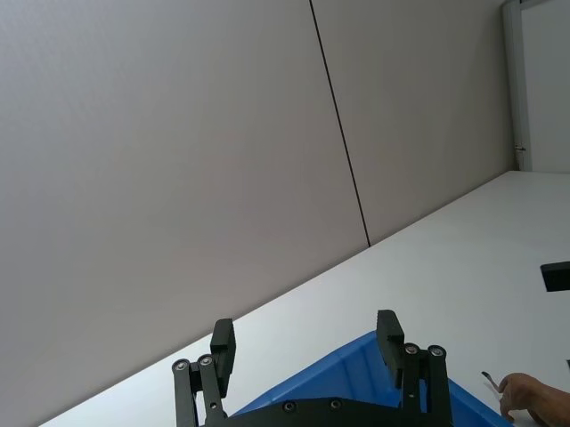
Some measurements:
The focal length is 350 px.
Of the two, the point at (488, 372) and the point at (427, 326), which is closest to the camera?
=> the point at (488, 372)
Checking: how far is the point at (412, 390) from the point at (77, 132)?
=> 0.447 metres
What distance separates the point at (269, 84) from the camera?
=> 0.523 metres
Does the point at (77, 132) lie farther from the camera than the point at (412, 390)? Write 1 for yes and 0 for no.
=> 1
Distance of the point at (124, 223) relative to the point at (46, 357)?
=> 0.187 metres
